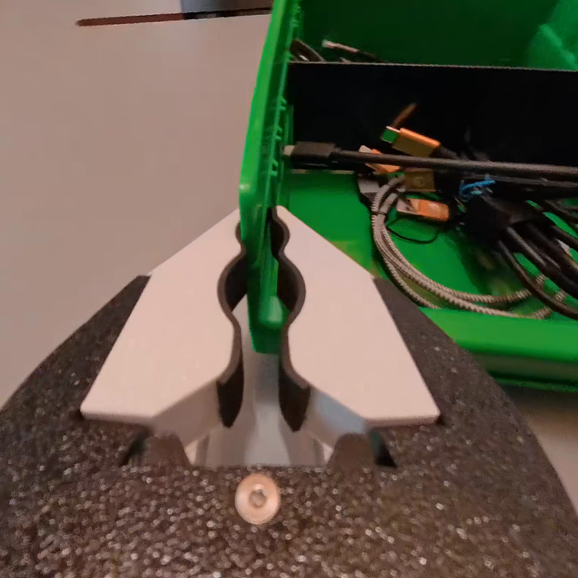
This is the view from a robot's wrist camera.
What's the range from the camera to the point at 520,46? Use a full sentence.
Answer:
The distance between the lens and the point at 520,46 is 301 millimetres.
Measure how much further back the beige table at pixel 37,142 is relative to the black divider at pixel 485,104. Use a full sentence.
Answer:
The additional distance from the camera to the beige table at pixel 37,142, beyond the black divider at pixel 485,104, is 34 millimetres.
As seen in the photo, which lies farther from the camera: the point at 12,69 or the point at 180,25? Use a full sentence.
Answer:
In terms of distance to the camera, between the point at 12,69 and the point at 180,25 the larger belongs to the point at 180,25.
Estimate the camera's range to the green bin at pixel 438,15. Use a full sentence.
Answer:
From where the picture was taken, the green bin at pixel 438,15 is about 285 millimetres away.
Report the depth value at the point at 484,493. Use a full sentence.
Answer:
From where the picture was taken, the point at 484,493 is about 61 millimetres away.
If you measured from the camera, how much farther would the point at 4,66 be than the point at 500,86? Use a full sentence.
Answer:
With the point at 500,86 set to zero depth, the point at 4,66 sits at 94 millimetres.
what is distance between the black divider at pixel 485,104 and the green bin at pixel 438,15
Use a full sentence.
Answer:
Measured point to point, the black divider at pixel 485,104 and the green bin at pixel 438,15 are 131 millimetres apart.
